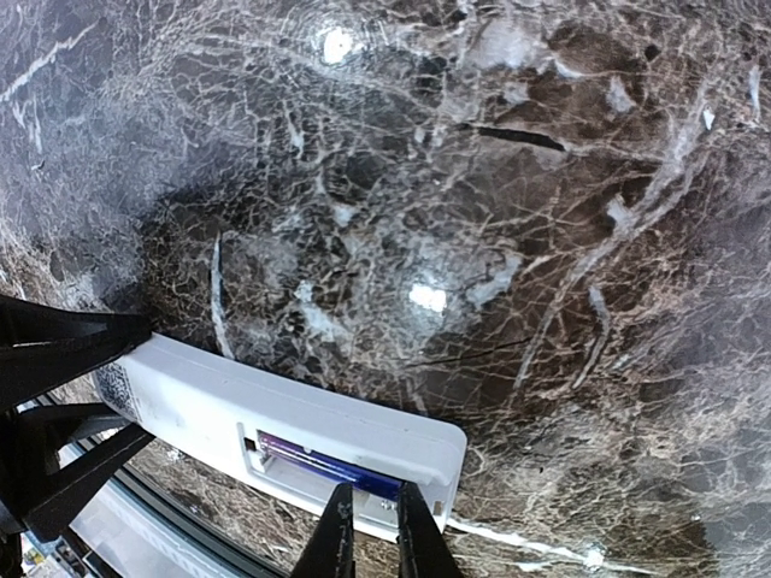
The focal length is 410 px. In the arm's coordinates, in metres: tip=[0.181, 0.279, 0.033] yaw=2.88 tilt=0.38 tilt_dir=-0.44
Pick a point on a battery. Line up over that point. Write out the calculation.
Battery: pixel (325, 461)
Spot straight below the gripper: (382, 485)
Error right in the picture ≈ -0.016 m
Error up in the picture ≈ 0.003 m
Picture right, in the arm's axes = (cos(yaw), sin(yaw)) = (cos(2.88), sin(2.88)) = (-0.966, 0.259)
Picture up, in the arm's axes = (-sin(yaw), cos(yaw)) = (-0.259, -0.966)
Move = error right * picture right + error up * picture up = -0.016 * (-0.966, 0.259) + 0.003 * (-0.259, -0.966) = (0.015, -0.007) m
Goal = tip + move = (0.181, 0.279) + (0.015, -0.007) = (0.196, 0.272) m
Distance to move = sqrt(0.015^2 + (-0.007)^2) = 0.017 m
Lined up to begin with (within 0.02 m)? 0.017 < 0.02, so yes
